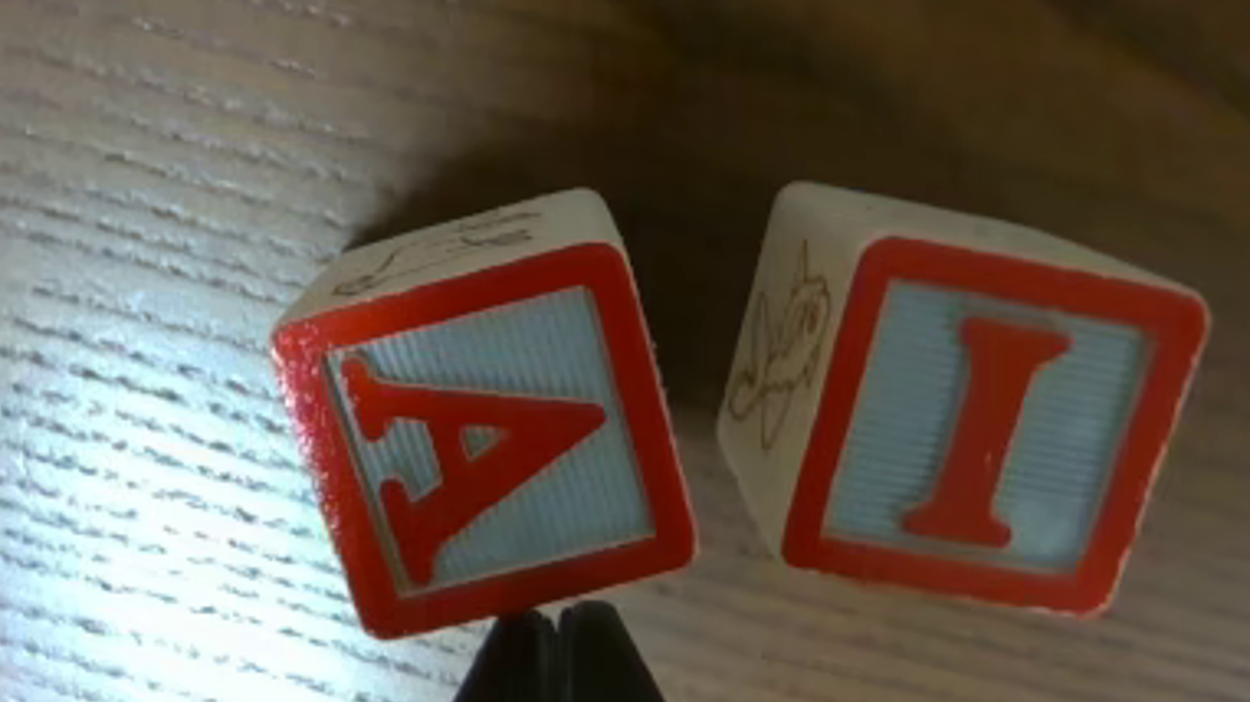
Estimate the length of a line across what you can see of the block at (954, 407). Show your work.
Real size ≈ 3.8 cm
Edges: (739, 352), (1158, 461)
Apparent size = √((1158 − 739)² + (461 − 352)²) = 433 px
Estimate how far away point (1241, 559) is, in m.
0.122
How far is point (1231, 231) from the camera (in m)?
0.113
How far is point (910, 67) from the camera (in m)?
0.109
